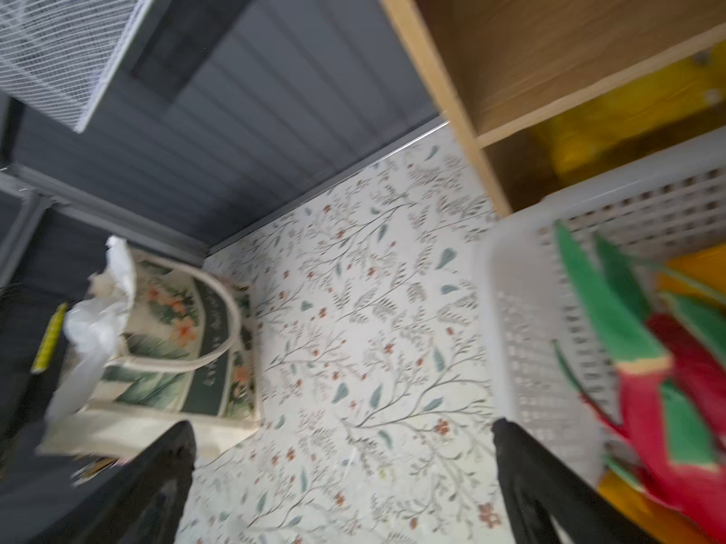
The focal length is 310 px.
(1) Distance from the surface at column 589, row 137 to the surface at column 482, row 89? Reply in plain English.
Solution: Roughly 13.9 cm in a straight line.
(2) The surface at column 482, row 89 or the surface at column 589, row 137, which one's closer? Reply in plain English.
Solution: The surface at column 482, row 89 is nearer.
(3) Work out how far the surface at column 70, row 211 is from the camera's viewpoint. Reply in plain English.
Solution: Close to 67.6 cm.
